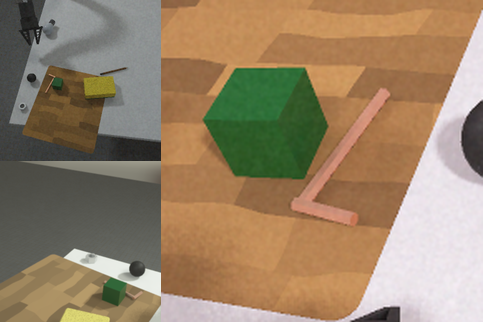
Going straight from the cube at (268, 123) to the hex key at (334, 163) covers 1.4 inches.
The cube at (268, 123) sits 11.3 inches from the camera.
Between the hex key at (334, 163) and the spot at pixel (327, 19), the lens is nearest to the hex key at (334, 163).
The distance from the camera to the spot at pixel (312, 168) is 12.2 inches.
The range from the camera to the spot at pixel (419, 108) is 12.5 inches.
The range from the camera to the spot at pixel (430, 111) is 12.3 inches.
